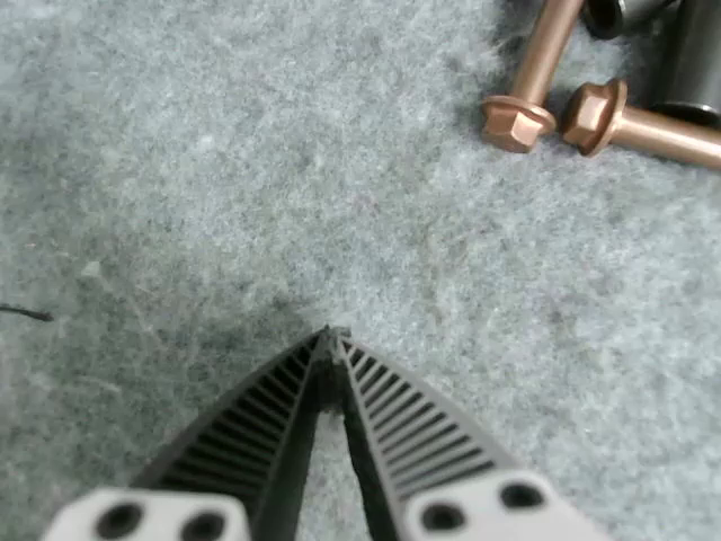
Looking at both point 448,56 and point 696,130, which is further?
point 448,56

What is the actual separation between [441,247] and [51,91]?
13.2cm

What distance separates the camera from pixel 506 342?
138mm

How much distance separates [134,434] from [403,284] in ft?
0.28

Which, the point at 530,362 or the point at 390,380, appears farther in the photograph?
the point at 530,362

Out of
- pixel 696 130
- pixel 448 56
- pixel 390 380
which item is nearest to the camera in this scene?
pixel 390 380

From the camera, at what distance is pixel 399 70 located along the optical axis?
0.498 ft

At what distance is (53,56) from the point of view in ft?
0.53

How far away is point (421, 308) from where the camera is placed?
14.1 centimetres

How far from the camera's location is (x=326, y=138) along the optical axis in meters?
0.15

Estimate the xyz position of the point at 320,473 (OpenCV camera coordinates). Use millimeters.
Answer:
(-11, 54, 136)

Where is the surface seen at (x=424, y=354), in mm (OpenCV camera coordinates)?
(18, 23, 140)

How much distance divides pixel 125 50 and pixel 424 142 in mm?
99

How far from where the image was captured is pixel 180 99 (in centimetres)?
15.7

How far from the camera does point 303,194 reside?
149 mm

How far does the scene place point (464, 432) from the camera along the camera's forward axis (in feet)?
0.30

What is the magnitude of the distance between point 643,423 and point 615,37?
104mm

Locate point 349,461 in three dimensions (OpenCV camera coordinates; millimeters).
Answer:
(-3, 50, 136)

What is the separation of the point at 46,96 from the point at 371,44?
0.339 feet

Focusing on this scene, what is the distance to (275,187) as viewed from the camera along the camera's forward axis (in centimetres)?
15.0

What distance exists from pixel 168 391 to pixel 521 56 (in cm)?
14.0

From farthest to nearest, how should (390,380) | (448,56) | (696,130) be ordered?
1. (448,56)
2. (696,130)
3. (390,380)

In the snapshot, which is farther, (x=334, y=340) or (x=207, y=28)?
(x=207, y=28)
